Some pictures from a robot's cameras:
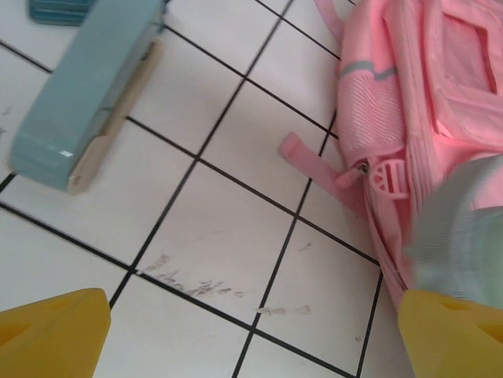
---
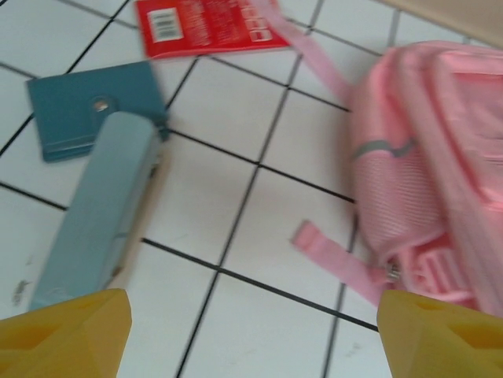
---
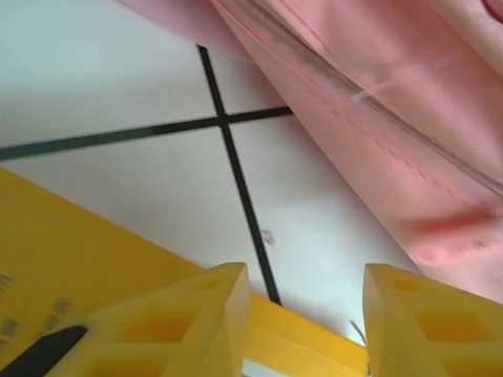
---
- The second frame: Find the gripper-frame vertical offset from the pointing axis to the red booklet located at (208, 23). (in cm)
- Target offset 9 centimeters up.
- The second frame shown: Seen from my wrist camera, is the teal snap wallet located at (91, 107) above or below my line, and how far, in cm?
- Approximately 2 centimeters up.
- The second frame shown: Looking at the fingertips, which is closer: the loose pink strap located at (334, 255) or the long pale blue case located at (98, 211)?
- the long pale blue case
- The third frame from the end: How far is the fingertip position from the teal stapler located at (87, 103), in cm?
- approx 16 centimeters
